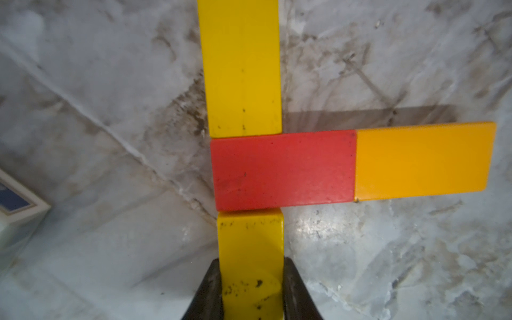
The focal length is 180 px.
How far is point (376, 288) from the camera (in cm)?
10.4
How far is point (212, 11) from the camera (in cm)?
6.6
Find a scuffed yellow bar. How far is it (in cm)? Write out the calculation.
Pixel: (251, 243)
Opposite edges: (219, 266), (283, 264)
Size in the image = √((283 - 219)² + (266 - 264)²) = 64 px
Real size ≈ 2.9 cm
Distance = focal length × real size / size in the image = 180 × 2.9 / 64 = 8.2 cm
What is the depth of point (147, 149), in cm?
8.7
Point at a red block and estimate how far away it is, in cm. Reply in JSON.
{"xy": [283, 170], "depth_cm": 7.6}
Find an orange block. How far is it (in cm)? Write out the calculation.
Pixel: (424, 162)
Opposite edges: (422, 126), (427, 195)
Size in the image = √((427 - 422)² + (195 - 126)²) = 69 px
Real size ≈ 2.9 cm
Distance = focal length × real size / size in the image = 180 × 2.9 / 69 = 7.6 cm
